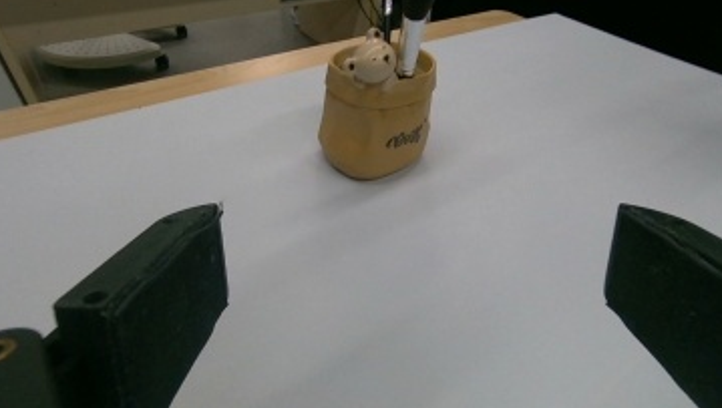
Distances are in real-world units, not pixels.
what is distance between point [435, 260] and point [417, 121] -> roughly 10.2 centimetres
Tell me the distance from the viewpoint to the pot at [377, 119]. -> roughly 29.1 centimetres
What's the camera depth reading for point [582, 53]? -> roughly 53.9 centimetres
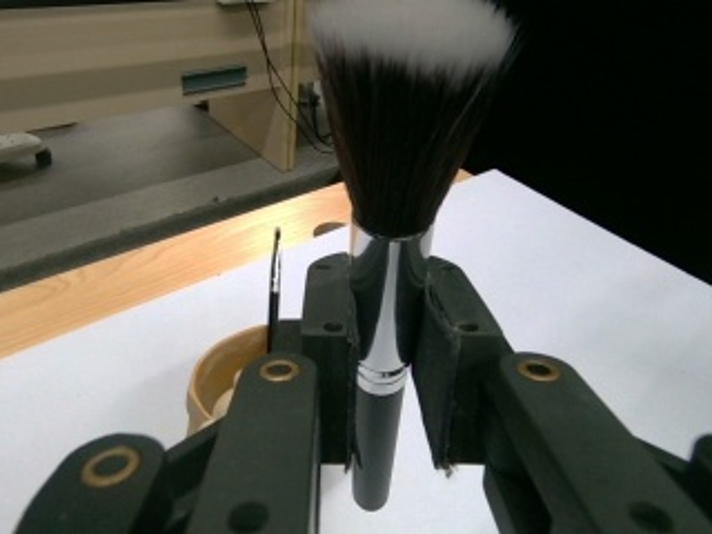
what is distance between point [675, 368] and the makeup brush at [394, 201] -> roughly 41.8 centimetres
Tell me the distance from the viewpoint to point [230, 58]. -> roughly 145.2 centimetres
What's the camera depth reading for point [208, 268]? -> roughly 44.8 centimetres
